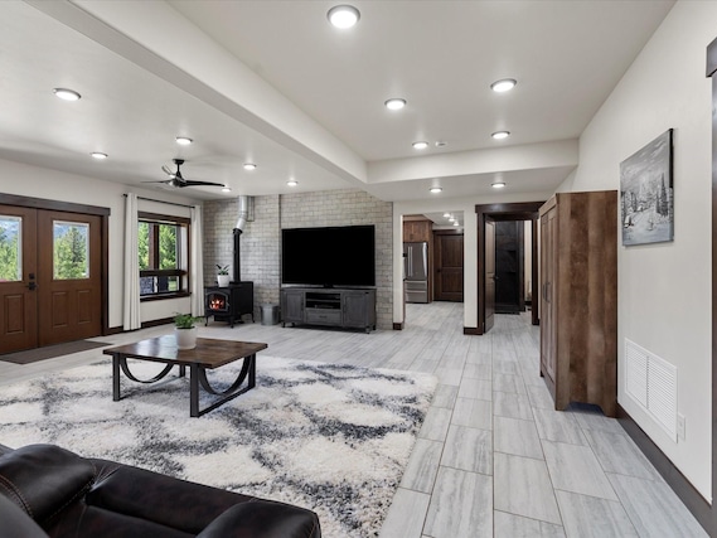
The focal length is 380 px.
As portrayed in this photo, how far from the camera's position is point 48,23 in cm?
206

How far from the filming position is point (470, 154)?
4772 mm

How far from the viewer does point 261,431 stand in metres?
2.63

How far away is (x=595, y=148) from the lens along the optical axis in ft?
12.0

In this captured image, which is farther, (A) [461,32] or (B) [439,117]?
(B) [439,117]

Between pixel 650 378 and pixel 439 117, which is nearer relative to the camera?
pixel 650 378

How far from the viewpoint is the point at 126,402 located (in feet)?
10.2

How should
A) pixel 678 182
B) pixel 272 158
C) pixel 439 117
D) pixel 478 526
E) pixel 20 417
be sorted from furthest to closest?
pixel 272 158
pixel 439 117
pixel 20 417
pixel 678 182
pixel 478 526

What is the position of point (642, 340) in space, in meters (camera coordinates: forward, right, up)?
(2.56, 1.83, -0.47)

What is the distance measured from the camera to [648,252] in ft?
8.06

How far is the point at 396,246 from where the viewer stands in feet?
22.4

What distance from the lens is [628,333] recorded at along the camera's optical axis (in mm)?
2797

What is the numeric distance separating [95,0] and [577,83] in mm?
3181

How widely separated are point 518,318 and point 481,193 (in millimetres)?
3346

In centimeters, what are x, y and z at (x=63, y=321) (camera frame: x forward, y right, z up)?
(547, -439, -79)

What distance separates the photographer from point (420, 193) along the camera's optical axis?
6.15m

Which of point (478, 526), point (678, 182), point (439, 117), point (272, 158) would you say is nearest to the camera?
point (478, 526)

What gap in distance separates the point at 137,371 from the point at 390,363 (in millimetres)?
2795

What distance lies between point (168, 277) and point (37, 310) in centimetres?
244

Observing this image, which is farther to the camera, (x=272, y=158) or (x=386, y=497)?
(x=272, y=158)

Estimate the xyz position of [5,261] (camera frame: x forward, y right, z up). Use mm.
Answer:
(4827, -4663, 99)

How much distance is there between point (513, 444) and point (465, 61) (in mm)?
2610

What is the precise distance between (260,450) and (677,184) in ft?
9.21
